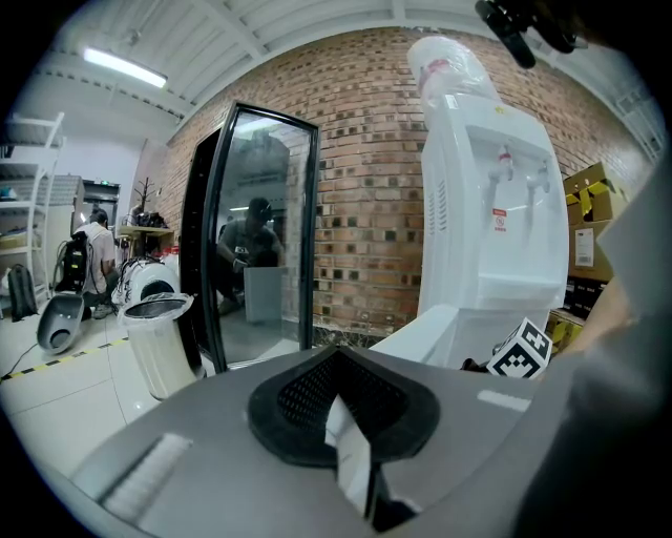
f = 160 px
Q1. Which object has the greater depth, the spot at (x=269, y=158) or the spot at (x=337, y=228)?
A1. Given the spot at (x=269, y=158) and the spot at (x=337, y=228), the farther one from the lens is the spot at (x=337, y=228).

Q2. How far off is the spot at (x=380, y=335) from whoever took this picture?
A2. The estimated depth of the spot at (x=380, y=335) from the camera is 67.8 cm.

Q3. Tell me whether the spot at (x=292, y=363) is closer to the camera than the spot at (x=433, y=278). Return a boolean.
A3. true

